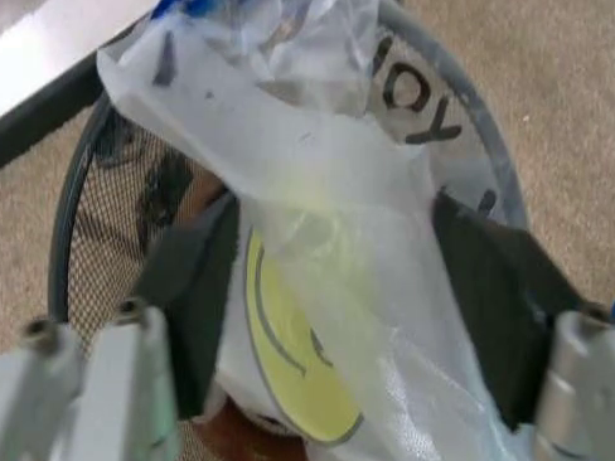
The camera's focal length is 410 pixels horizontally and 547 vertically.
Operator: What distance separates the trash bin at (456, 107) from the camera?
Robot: About 21.6 cm.
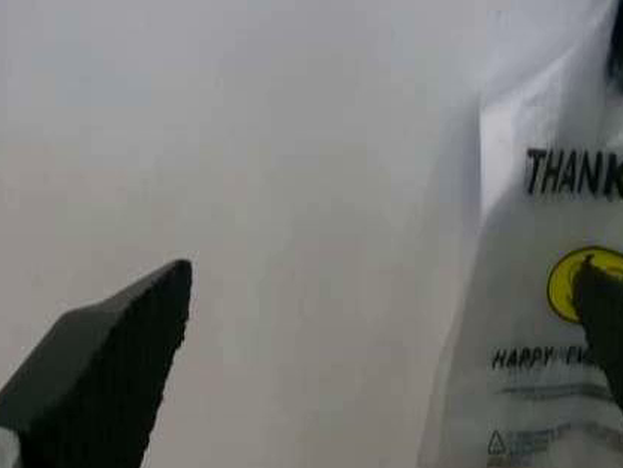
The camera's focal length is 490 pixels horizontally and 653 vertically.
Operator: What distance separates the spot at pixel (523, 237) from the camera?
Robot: About 41.1 cm.
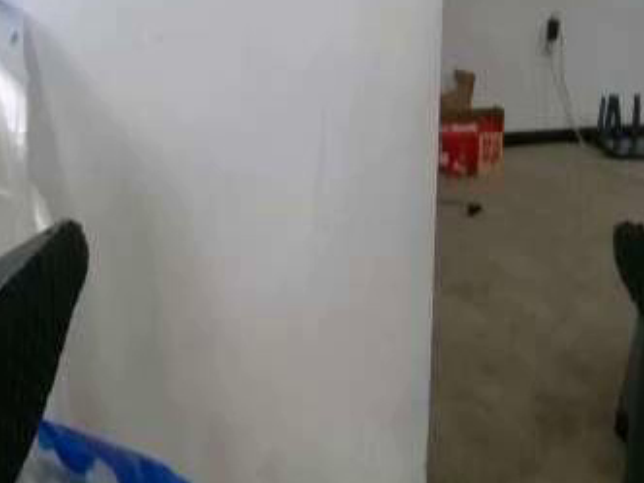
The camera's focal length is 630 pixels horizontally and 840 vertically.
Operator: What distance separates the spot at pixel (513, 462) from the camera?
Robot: About 97.5 cm.
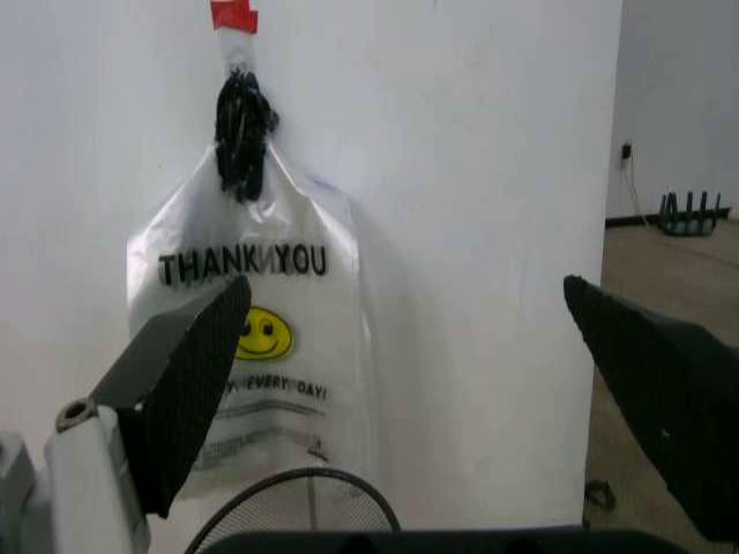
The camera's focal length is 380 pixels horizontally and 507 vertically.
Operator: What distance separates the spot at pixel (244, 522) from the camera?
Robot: About 45.3 cm.
